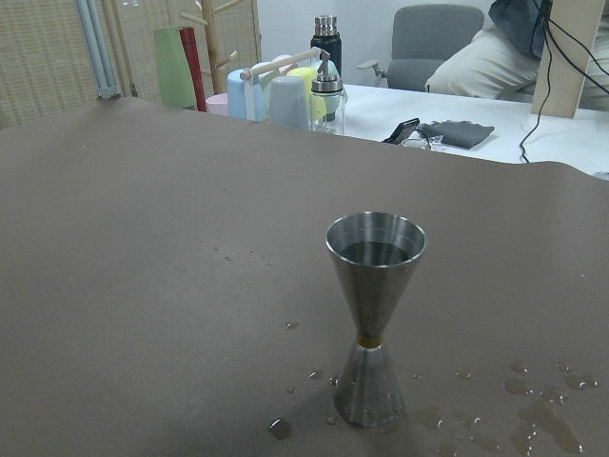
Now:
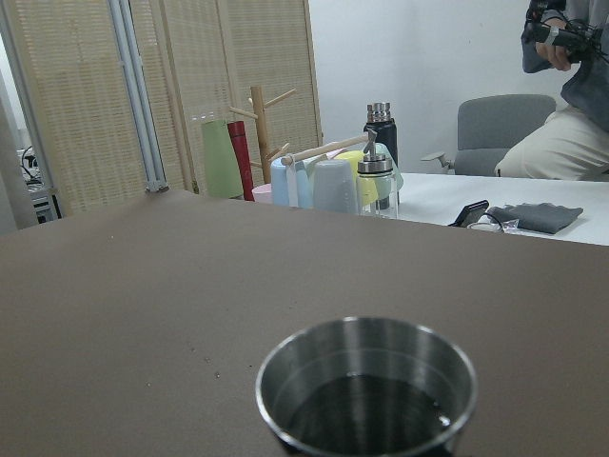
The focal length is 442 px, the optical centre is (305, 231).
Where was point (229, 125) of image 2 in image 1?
[181, 32]
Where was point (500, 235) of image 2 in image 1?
[427, 152]
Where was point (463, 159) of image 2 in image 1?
[396, 68]
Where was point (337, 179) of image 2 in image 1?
[292, 96]
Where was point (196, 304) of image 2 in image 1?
[191, 207]
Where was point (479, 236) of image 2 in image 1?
[410, 153]
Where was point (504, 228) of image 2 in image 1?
[431, 144]
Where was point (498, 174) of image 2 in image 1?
[427, 90]
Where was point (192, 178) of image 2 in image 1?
[130, 80]
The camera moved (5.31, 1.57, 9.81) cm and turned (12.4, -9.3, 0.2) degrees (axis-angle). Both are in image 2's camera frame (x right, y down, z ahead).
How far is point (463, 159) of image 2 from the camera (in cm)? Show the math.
In image 1: (396, 68)
Lens distortion: small
Without the rotation = (396, 68) rotated by (-12.4, 9.3, -0.2) degrees = (467, 165)
Disparity in y = 165 - 159 = 6 px, too small to triangulate
Estimated depth ≈ 219.1 cm
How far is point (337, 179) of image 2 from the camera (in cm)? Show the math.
In image 1: (292, 96)
Lens distortion: small
Without the rotation = (292, 96) rotated by (-12.4, 9.3, -0.2) degrees = (363, 195)
Disparity in x = 363 - 337 = 26 px
Pixels from centre = 363 - 305 = 58 px
Depth = (focal length × move right - pixels from centre × move ahead) / disparity = (442 × 5.31 - 58 × 9.81) / 26 = (2347.02 - 568.98) / 26 = 1778.04 / 26 = 68.4 cm
